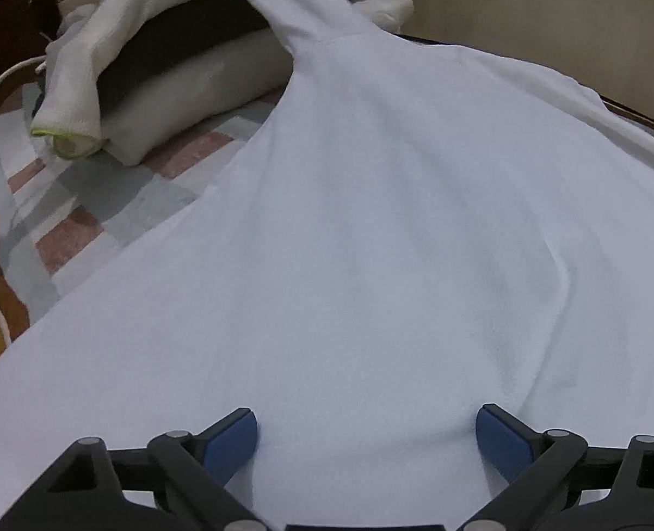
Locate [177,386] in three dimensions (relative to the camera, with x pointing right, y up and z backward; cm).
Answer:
(-6.9, -5.2, -16.5)

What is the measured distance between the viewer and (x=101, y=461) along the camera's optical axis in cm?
6.8

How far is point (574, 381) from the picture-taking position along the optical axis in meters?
0.14

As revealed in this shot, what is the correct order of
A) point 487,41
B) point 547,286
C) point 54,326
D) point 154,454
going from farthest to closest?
point 487,41 > point 54,326 > point 547,286 > point 154,454

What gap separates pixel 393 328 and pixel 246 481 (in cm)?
8.9

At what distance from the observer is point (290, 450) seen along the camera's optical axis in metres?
0.14

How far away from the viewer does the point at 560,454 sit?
6.9 centimetres

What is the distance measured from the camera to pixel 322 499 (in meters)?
0.12

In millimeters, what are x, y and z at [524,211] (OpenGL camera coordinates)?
(111, 33, -207)

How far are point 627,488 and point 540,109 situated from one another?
1.075ft

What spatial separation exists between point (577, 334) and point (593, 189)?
0.414ft

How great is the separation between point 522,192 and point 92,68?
30.4cm

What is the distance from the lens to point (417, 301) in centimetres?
17.9

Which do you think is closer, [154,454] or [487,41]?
[154,454]

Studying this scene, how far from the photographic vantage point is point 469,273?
0.18 metres

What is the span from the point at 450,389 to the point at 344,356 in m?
0.05

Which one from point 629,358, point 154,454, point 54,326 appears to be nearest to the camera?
point 154,454

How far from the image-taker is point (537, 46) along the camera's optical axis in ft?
1.27

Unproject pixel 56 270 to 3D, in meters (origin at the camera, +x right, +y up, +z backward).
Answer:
(-0.205, 0.003, -0.252)

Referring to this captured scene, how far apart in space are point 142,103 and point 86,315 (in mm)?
190

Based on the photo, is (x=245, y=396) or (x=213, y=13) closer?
(x=245, y=396)

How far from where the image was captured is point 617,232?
193 millimetres

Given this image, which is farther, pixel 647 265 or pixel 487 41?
pixel 487 41
